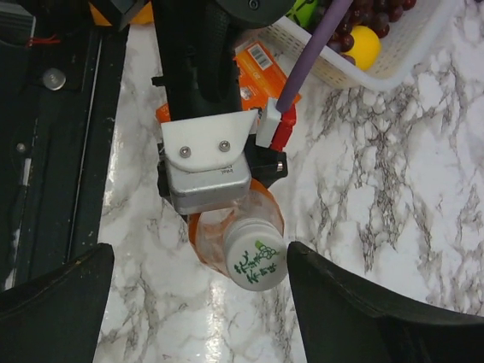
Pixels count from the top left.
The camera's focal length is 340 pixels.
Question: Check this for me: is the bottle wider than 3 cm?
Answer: yes

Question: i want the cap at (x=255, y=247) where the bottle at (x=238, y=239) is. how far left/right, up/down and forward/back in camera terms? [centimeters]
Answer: left 0.8 cm, then up 0.3 cm, then forward 0.1 cm

